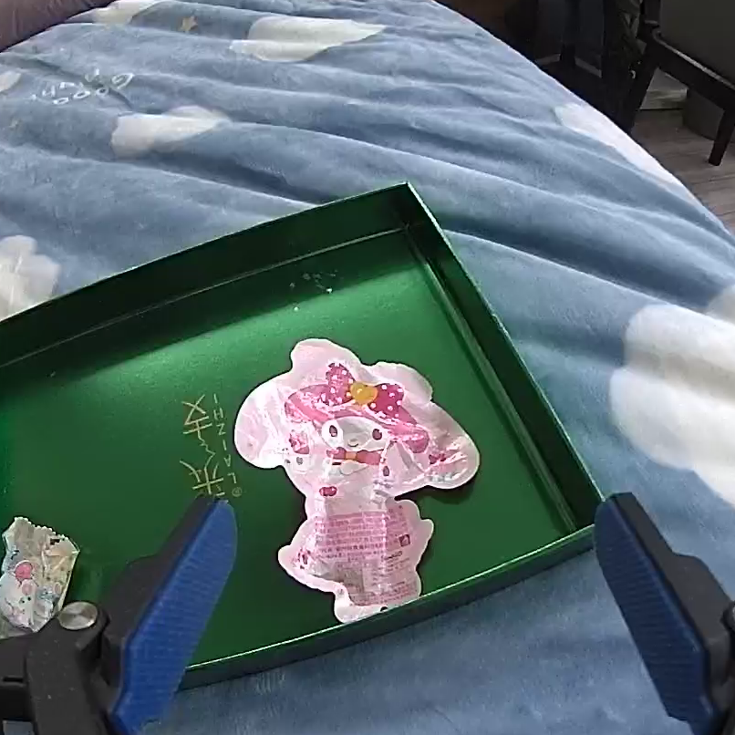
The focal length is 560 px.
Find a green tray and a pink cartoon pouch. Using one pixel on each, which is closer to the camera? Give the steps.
Green tray: pixel (74, 399), depth: about 27.4 cm
Pink cartoon pouch: pixel (357, 437), depth: about 23.6 cm
Compare the depths: 23.6 < 27.4
Answer: pink cartoon pouch
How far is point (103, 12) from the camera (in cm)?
74.0
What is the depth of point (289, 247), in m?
0.320
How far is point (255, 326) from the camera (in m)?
0.299
